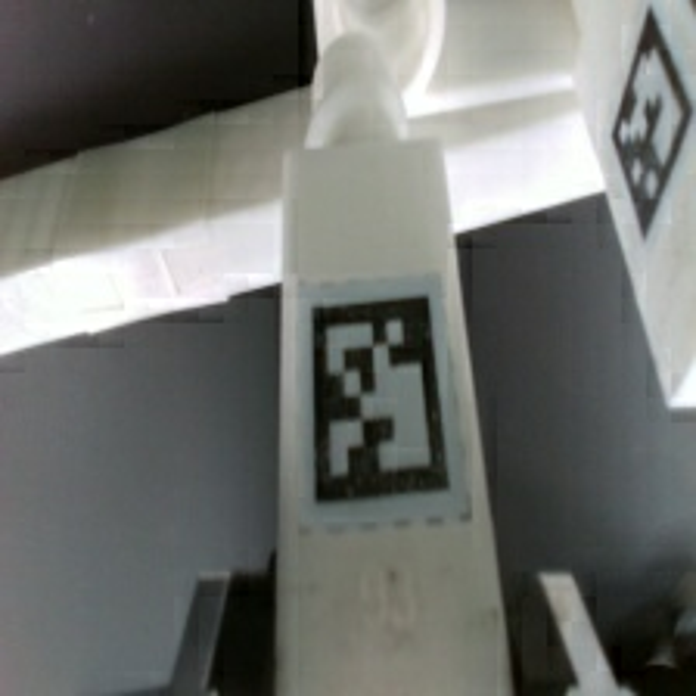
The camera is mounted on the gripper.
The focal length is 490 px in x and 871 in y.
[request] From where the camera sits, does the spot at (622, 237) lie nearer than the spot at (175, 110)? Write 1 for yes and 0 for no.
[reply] 1
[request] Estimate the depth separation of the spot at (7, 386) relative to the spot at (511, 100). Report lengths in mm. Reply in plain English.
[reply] About 87mm further away.
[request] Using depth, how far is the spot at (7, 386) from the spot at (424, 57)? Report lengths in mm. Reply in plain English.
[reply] About 214mm, straight-line.
